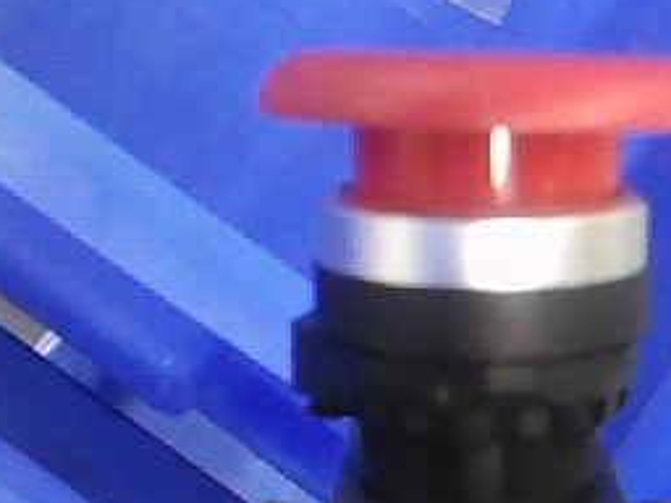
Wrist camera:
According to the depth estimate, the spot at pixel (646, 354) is 38 cm from the camera.
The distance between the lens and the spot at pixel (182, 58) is 38 cm.
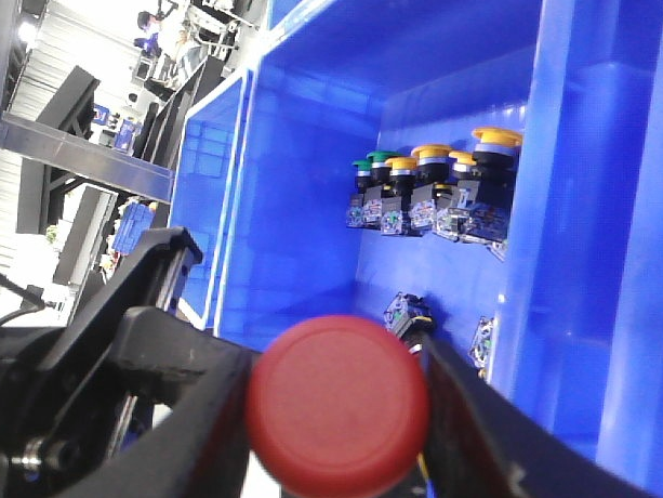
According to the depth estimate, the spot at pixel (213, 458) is 8 cm from the camera.
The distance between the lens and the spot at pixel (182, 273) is 21 cm.
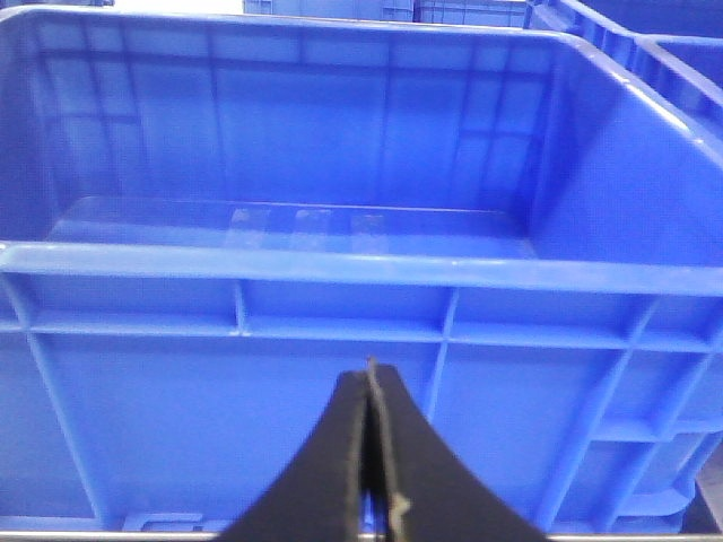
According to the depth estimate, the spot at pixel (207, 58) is 44 cm from the camera.
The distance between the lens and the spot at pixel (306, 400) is 21 cm.
